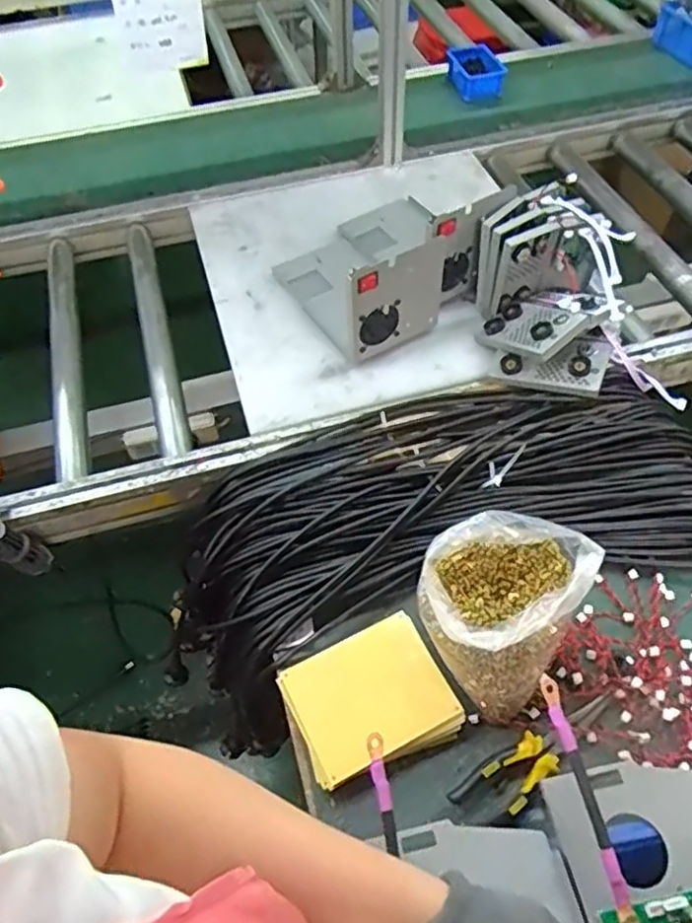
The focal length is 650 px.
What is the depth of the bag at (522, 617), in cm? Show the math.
Edge pixels: (584, 534), (484, 718)
Physical span across the view ≈ 22.0 cm
Span in the image = √((584 - 484)² + (718 - 534)²) = 209 px
Distance = focal length · physical span / span in the image = 650 · 22.0 / 209 = 68.4 cm
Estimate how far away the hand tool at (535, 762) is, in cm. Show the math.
Edge pixels: (472, 823), (601, 695)
Physical span across the view ≈ 18.4 cm
Span in the image = √((601 - 472)² + (823 - 695)²) = 182 px
Distance = focal length · physical span / span in the image = 650 · 18.4 / 182 = 65.7 cm
